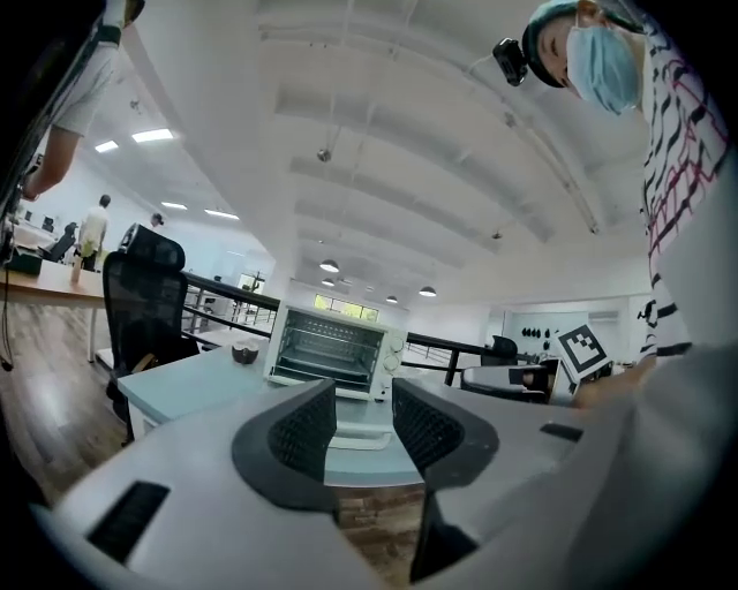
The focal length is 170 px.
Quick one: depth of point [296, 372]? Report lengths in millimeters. 538mm
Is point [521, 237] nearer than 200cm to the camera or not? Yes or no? no
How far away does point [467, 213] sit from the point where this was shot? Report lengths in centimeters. 319.1cm
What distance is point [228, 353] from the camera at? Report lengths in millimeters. 562mm
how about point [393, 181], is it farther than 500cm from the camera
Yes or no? no
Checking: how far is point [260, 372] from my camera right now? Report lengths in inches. 20.2in
